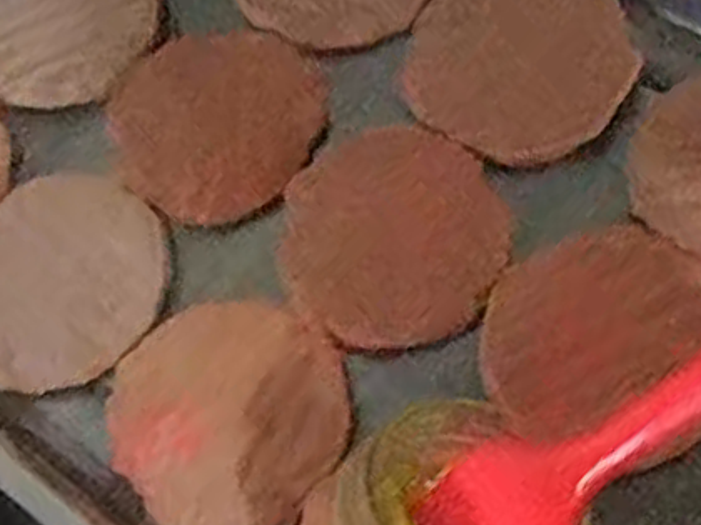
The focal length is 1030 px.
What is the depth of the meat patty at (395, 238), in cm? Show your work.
Opposite edges: (281, 238), (513, 238)
True size ~ 11.2 cm
Apparent size = 513 - 281 = 232 px
Depth = focal length * true size / apparent size = 1030 * 11.2 / 232 = 49.7 cm
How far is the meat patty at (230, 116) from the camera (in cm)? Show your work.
Opposite edges: (107, 122), (327, 122)
True size ~ 11.4 cm
Apparent size = 327 - 107 = 220 px
Depth = focal length * true size / apparent size = 1030 * 11.4 / 220 = 53.4 cm
